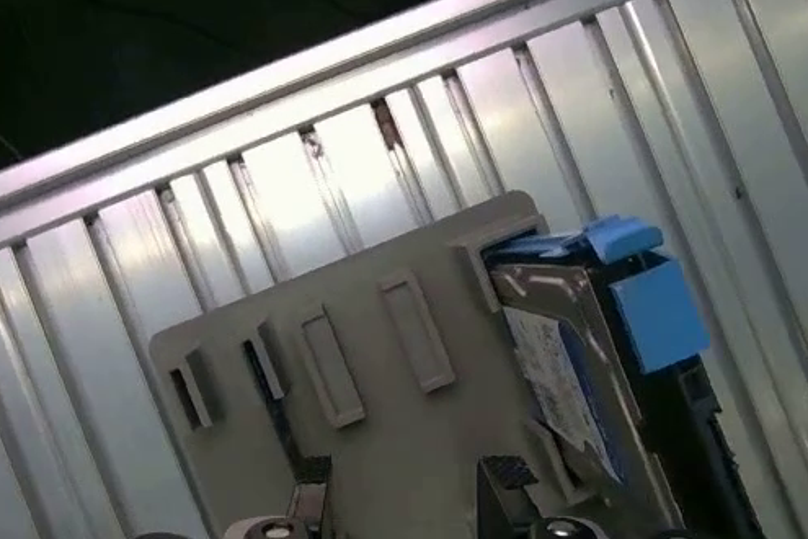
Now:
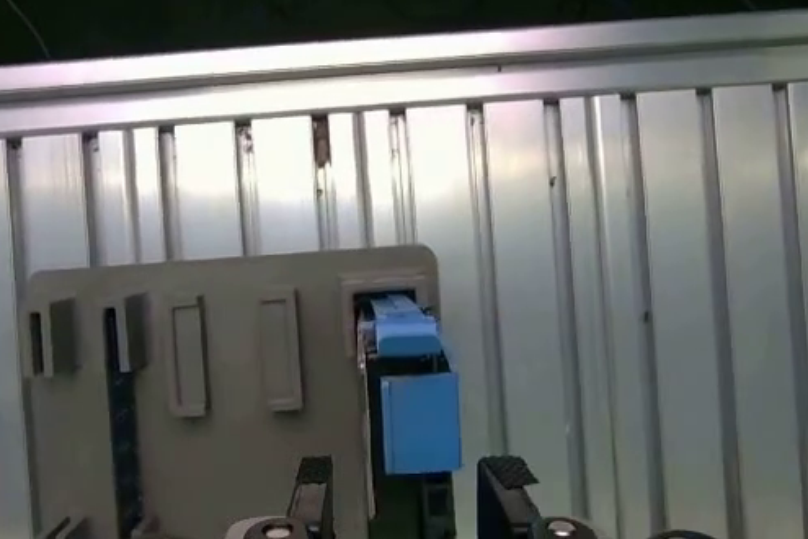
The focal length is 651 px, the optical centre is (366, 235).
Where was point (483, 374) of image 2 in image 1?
hidden
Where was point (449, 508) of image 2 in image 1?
[707, 388]
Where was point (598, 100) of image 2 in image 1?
[630, 5]
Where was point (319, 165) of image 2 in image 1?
[389, 148]
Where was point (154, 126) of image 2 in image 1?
[222, 159]
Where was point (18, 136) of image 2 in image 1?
[94, 210]
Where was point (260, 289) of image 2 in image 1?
[377, 281]
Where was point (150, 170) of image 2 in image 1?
[232, 203]
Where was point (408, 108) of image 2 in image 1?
[458, 67]
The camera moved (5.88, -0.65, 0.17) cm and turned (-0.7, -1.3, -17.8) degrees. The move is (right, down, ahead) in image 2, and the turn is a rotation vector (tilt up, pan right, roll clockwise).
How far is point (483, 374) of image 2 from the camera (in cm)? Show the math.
In image 1: hidden, so can't triangulate
Estimated depth: about 33.1 cm
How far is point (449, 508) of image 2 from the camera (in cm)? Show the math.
In image 1: (707, 388)
Lens distortion: small
With the camera's turn undone = (707, 388) rotated by (0.7, 1.3, 17.8) degrees = (662, 481)
Shift in x = 662 - 449 = 213 px
Pixels from centre = 662 - 366 = 296 px
Depth = (focal length * move right - pixels from centre * move ahead) / shift = (651 * 5.88 - 296 * 0.17) / 213 = (3827.88 - 50.32) / 213 = 3777.56 / 213 = 17.7 cm
